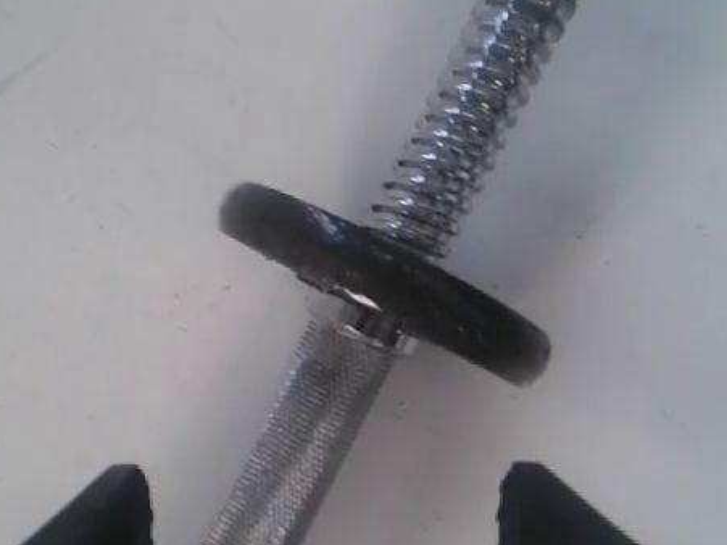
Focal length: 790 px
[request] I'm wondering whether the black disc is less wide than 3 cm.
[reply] yes
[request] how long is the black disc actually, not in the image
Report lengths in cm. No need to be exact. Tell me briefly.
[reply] 8 cm, roughly.
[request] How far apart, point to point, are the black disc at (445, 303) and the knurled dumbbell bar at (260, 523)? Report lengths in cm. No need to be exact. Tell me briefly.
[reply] About 7 cm.
